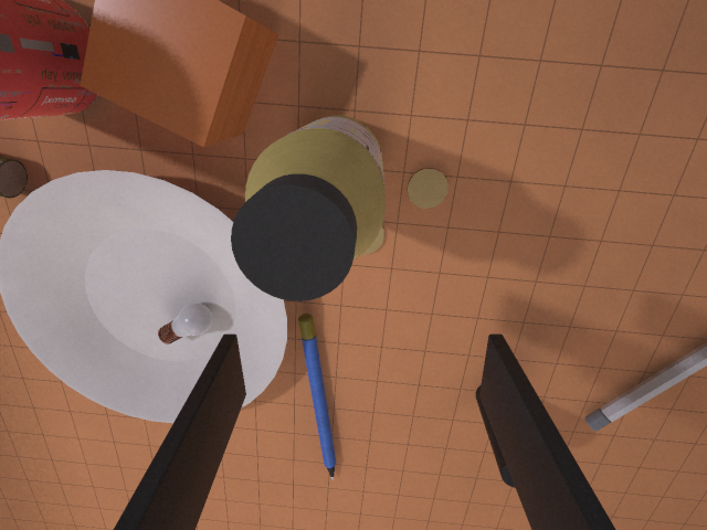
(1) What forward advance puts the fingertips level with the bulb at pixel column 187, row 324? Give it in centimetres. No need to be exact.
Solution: Approx. 10 cm.
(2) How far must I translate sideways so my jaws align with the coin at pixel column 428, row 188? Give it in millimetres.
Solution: Right: 35 mm.
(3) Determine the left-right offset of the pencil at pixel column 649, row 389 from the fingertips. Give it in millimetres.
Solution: Right: 181 mm.
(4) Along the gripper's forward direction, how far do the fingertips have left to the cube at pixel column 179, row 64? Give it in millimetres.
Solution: Approx. 73 mm.
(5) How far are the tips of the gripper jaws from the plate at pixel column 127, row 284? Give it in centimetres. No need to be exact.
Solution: Approx. 19 cm.
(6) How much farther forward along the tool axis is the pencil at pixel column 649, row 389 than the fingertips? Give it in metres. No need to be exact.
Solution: Approx. 0.11 m.
